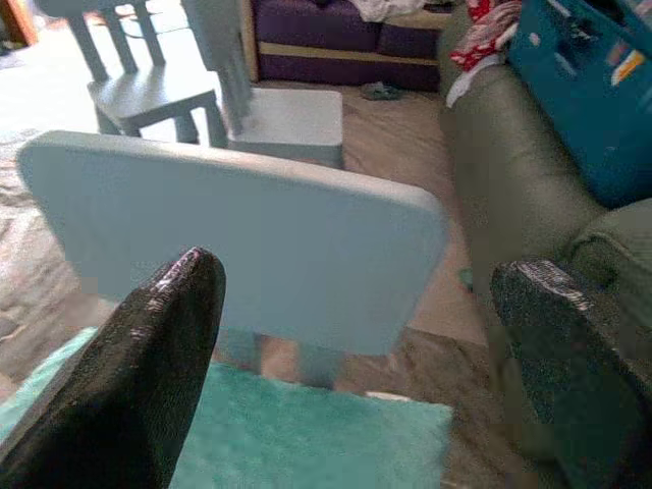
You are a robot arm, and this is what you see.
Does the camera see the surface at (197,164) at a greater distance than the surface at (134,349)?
Yes.
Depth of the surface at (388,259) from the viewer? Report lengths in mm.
330 mm.
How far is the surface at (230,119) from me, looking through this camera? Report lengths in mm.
1041 mm.
